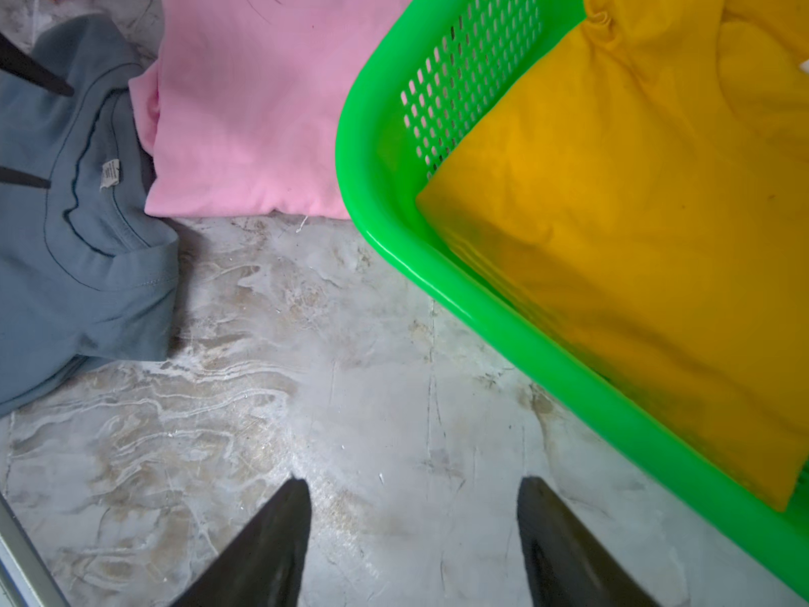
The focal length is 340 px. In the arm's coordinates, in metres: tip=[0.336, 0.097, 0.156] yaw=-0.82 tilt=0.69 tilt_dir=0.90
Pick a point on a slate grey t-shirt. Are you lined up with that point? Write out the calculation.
Slate grey t-shirt: pixel (57, 264)
Spot straight below the gripper: (443, 428)
Gap right in the picture: about -0.310 m
Gap up in the picture: about 0.113 m
Picture right, in the arm's axes = (cos(yaw), sin(yaw)) = (cos(-0.82), sin(-0.82)) = (0.682, -0.731)
Picture up, in the arm's axes = (-sin(yaw), cos(yaw)) = (0.731, 0.682)
Move = gap right * picture right + gap up * picture up = -0.310 * (0.682, -0.731) + 0.113 * (0.731, 0.682) = (-0.129, 0.304) m
New position = tip + move = (0.336, 0.097) + (-0.129, 0.304) = (0.207, 0.401) m
Length of the move = sqrt((-0.129)^2 + 0.304^2) = 0.330 m
Lined up (within 0.02 m)? 0.330 >= 0.02, so no
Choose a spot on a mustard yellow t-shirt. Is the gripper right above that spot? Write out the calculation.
Mustard yellow t-shirt: pixel (674, 192)
Spot straight below the gripper: (443, 428)
Gap right in the picture: about 0.145 m
Gap up in the picture: about 0.135 m
Picture right, in the arm's axes = (cos(yaw), sin(yaw)) = (cos(-0.82), sin(-0.82)) = (0.682, -0.731)
Picture up, in the arm's axes = (-sin(yaw), cos(yaw)) = (0.731, 0.682)
Move = gap right * picture right + gap up * picture up = 0.145 * (0.682, -0.731) + 0.135 * (0.731, 0.682) = (0.198, -0.014) m
New position = tip + move = (0.336, 0.097) + (0.198, -0.014) = (0.534, 0.083) m
Length of the move = sqrt(0.198^2 + (-0.014)^2) = 0.198 m
Lined up (within 0.02 m)? 0.198 >= 0.02, so no
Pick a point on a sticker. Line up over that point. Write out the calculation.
Sticker: pixel (111, 167)
Spot straight below the gripper: (443, 428)
Gap right in the picture: about -0.268 m
Gap up in the picture: about 0.187 m
Picture right, in the arm's axes = (cos(yaw), sin(yaw)) = (cos(-0.82), sin(-0.82)) = (0.682, -0.731)
Picture up, in the arm's axes = (-sin(yaw), cos(yaw)) = (0.731, 0.682)
Move = gap right * picture right + gap up * picture up = -0.268 * (0.682, -0.731) + 0.187 * (0.731, 0.682) = (-0.046, 0.323) m
New position = tip + move = (0.336, 0.097) + (-0.046, 0.323) = (0.290, 0.420) m
Length of the move = sqrt((-0.046)^2 + 0.323^2) = 0.326 m
Lined up already (within 0.02 m)? 0.326 >= 0.02, so no
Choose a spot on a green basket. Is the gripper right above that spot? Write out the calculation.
Green basket: pixel (458, 49)
Spot straight below the gripper: (443, 428)
Gap right in the picture: about 0.016 m
Gap up in the picture: about 0.200 m
Picture right, in the arm's axes = (cos(yaw), sin(yaw)) = (cos(-0.82), sin(-0.82)) = (0.682, -0.731)
Picture up, in the arm's axes = (-sin(yaw), cos(yaw)) = (0.731, 0.682)
Move = gap right * picture right + gap up * picture up = 0.016 * (0.682, -0.731) + 0.200 * (0.731, 0.682) = (0.157, 0.125) m
New position = tip + move = (0.336, 0.097) + (0.157, 0.125) = (0.493, 0.222) m
Length of the move = sqrt(0.157^2 + 0.125^2) = 0.201 m
Lined up (within 0.02 m)? 0.201 >= 0.02, so no
